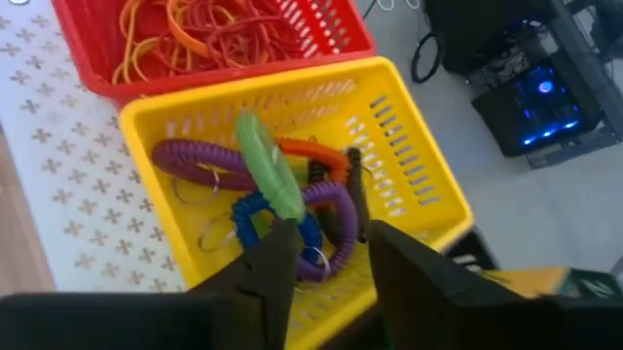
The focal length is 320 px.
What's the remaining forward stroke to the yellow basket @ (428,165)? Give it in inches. The fingertips would draw even with the yellow basket @ (428,165) after a forward move of 3.3 inches.
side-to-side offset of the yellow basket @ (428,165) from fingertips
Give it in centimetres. The TCP must translate sideways to align with the yellow basket @ (428,165), by 6.2 centimetres to the right.
